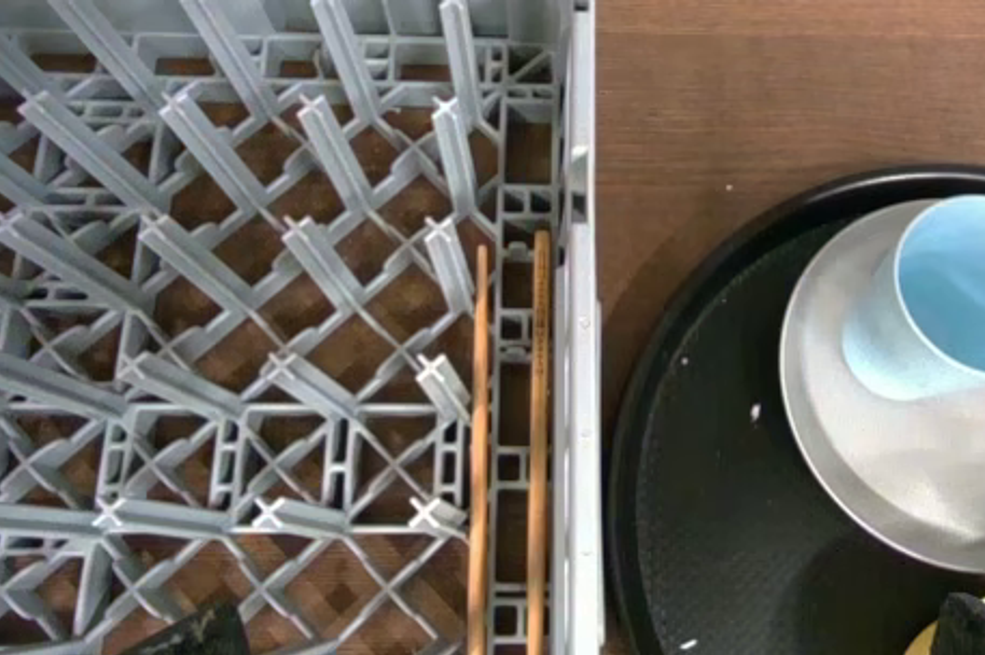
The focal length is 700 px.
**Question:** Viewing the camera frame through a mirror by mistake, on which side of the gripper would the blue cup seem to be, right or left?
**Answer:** left

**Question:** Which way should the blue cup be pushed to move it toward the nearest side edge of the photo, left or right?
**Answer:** right

